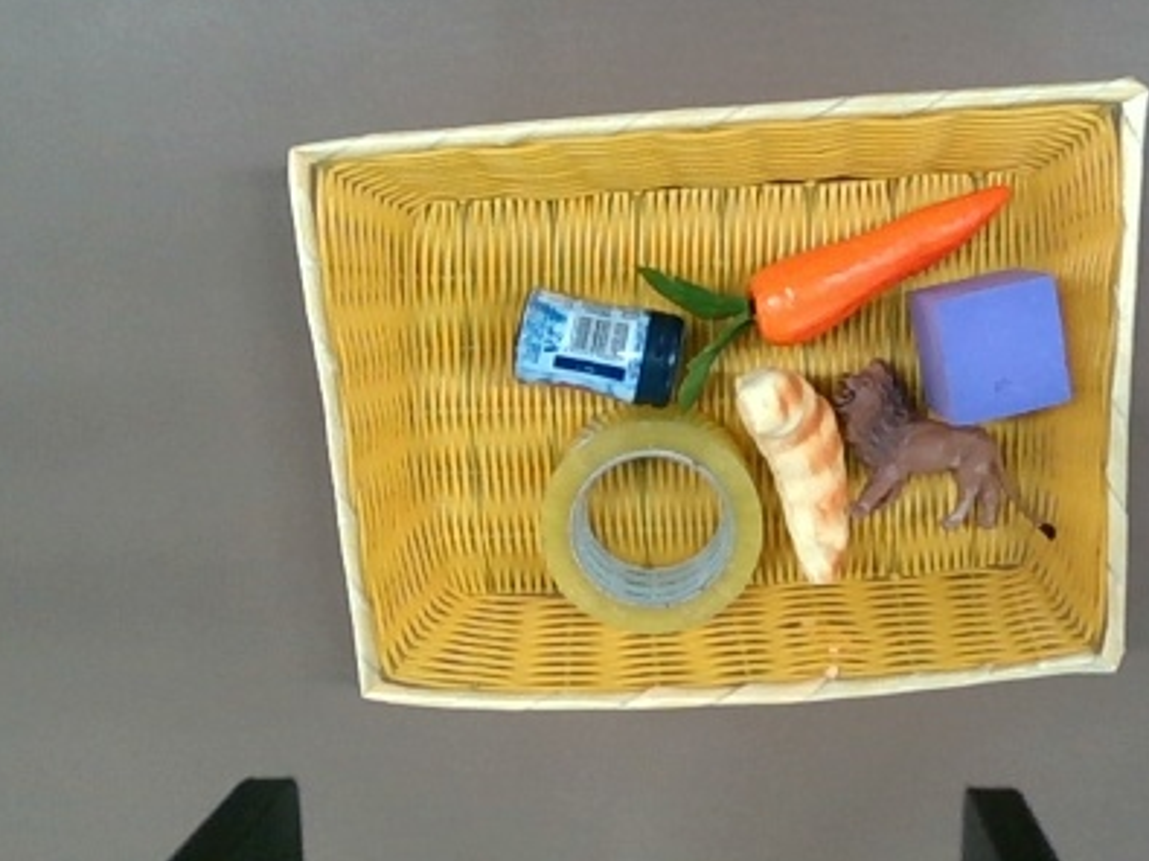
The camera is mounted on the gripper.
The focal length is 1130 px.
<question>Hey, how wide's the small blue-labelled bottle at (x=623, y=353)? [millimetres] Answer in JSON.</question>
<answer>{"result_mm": 42}</answer>
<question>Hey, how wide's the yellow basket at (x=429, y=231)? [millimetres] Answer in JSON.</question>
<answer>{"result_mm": 382}</answer>
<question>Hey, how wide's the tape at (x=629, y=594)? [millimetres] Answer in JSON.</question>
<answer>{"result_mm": 109}</answer>
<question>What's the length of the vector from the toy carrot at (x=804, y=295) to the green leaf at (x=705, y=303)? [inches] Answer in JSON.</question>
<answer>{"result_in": 2.0}</answer>
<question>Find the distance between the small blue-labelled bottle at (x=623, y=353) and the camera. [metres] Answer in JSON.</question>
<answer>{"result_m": 0.542}</answer>
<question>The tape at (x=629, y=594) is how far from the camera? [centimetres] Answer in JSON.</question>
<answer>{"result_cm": 57.7}</answer>
